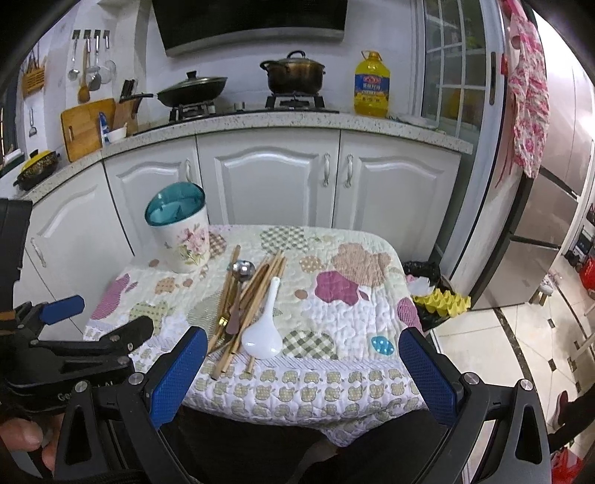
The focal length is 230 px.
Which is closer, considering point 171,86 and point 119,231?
point 171,86

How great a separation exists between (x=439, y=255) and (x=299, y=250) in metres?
0.728

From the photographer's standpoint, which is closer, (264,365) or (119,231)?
(264,365)

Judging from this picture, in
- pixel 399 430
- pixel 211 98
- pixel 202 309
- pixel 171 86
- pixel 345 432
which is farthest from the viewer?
pixel 211 98

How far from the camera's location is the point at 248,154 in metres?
0.641

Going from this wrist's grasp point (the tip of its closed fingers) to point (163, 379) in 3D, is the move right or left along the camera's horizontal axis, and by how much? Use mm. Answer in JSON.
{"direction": "left", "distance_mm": 53}

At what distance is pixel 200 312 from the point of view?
335mm

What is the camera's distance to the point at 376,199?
732mm

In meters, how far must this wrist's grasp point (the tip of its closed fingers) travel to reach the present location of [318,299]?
0.237

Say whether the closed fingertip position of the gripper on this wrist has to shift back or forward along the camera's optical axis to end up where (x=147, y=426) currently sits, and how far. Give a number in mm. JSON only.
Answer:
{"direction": "back", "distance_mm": 85}

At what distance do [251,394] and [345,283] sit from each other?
240 millimetres

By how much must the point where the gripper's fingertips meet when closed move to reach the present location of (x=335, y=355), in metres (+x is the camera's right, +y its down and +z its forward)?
(0.047, 0.083, 0.155)

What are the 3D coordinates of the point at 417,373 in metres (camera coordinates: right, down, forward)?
(0.055, 0.051, 0.088)

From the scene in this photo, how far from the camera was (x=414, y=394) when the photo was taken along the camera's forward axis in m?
0.230

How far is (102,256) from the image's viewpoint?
674 millimetres

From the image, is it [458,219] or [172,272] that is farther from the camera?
[458,219]

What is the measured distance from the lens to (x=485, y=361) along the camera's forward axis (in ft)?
2.429

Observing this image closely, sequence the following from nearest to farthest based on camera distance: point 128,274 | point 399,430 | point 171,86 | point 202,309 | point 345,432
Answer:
point 399,430, point 345,432, point 202,309, point 128,274, point 171,86

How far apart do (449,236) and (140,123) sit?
165.8 centimetres

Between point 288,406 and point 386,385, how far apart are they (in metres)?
0.123

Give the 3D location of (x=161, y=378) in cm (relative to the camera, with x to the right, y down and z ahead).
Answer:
(-5.3, 4.4, 6.9)

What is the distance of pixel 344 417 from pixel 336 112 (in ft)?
2.470

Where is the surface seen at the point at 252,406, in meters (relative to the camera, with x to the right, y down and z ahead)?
(-0.057, 0.170, 0.233)

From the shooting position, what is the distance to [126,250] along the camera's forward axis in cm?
83.8

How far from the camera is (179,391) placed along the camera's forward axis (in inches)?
3.06

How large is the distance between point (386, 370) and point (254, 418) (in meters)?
0.180

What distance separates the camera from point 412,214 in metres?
0.762
